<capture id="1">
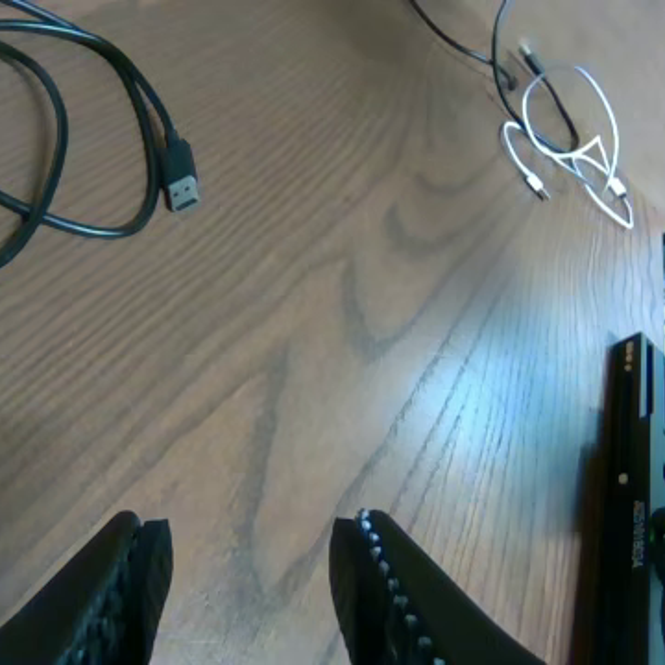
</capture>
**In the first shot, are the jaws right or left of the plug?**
right

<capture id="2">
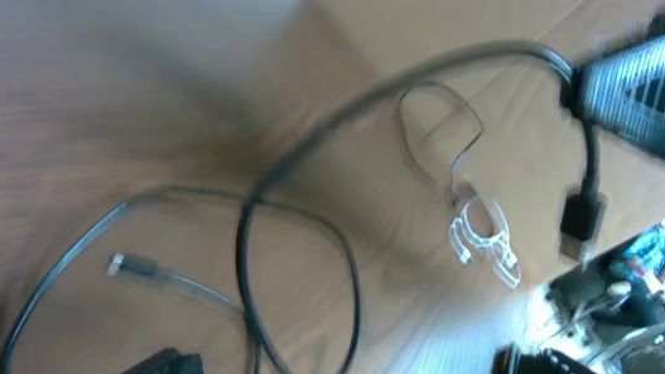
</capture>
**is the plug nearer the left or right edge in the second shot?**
right

